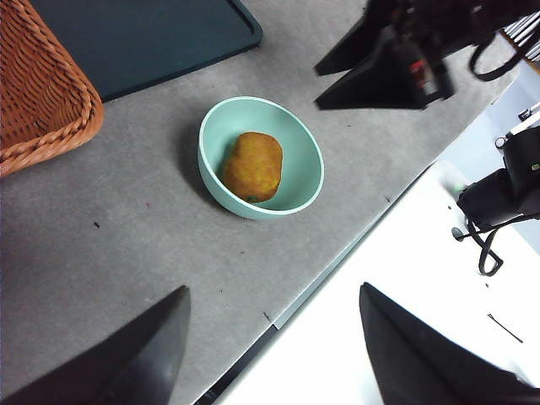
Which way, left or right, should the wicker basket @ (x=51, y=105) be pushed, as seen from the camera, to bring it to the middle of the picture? Right.
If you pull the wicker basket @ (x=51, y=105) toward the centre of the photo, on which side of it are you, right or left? Right.
